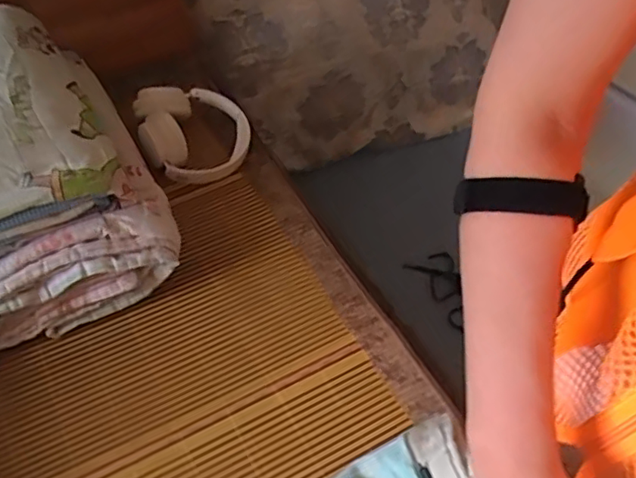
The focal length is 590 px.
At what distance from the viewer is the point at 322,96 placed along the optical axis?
1241 mm

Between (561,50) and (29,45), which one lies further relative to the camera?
(29,45)

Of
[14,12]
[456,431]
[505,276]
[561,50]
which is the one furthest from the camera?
[14,12]

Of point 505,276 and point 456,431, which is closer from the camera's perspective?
point 505,276

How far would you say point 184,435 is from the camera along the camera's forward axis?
0.645 meters

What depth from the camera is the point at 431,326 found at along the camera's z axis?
1177 mm

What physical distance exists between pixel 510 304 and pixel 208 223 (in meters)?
0.547

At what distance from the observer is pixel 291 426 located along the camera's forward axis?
66.8cm

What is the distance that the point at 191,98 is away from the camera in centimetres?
93.3

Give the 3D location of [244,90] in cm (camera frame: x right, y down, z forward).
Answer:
(-14.6, -28.9, 115.4)

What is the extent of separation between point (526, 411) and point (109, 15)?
87.8 cm

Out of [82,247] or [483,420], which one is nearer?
[483,420]

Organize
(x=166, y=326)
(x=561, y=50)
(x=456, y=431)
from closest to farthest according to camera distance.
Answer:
(x=561, y=50) → (x=456, y=431) → (x=166, y=326)

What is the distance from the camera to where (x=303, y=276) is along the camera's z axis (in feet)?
2.604

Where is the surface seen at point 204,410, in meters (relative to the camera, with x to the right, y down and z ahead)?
(-0.130, 0.196, 0.665)

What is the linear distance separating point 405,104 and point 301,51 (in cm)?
33.0

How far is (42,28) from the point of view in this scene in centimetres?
84.0

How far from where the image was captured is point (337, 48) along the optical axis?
120.5 cm

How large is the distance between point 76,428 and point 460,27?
1149 mm

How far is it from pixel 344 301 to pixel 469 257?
39.0 centimetres

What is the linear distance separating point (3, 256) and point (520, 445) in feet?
1.941

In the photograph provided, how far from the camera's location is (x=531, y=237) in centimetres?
37.0

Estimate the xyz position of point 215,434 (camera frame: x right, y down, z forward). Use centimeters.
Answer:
(-11.4, 21.6, 64.8)
